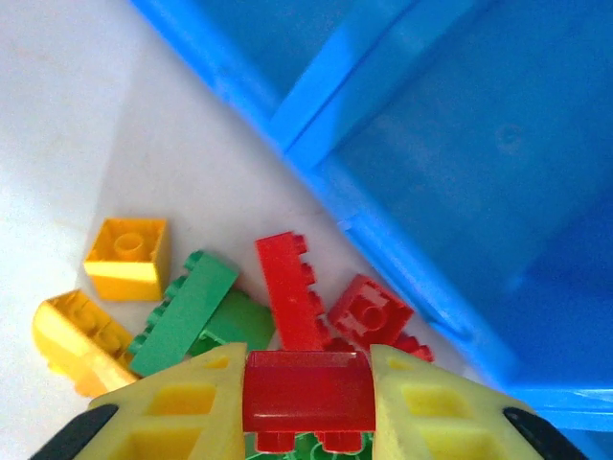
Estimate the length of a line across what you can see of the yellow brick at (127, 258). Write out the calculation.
Real size ≈ 4.1 cm
Edge pixels: (127, 218), (127, 299)
Size in the image = 299 − 218 = 81 px
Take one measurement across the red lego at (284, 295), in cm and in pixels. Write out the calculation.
Real size ≈ 2.0 cm
Edge pixels: (270, 299), (310, 289)
Size in the image = √((310 − 270)² + (299 − 289)²) = 41 px
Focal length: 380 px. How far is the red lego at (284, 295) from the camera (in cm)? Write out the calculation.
Depth = focal length × real size ÷ size in the image = 380 × 2.0 ÷ 41 = 18.5 cm
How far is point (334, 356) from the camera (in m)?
0.08
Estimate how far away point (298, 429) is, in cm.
7.4
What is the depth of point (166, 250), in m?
0.19
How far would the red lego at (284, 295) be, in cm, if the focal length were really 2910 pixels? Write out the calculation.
Depth = focal length × real size ÷ size in the image = 2910 × 2.0 ÷ 41 = 142.0 cm
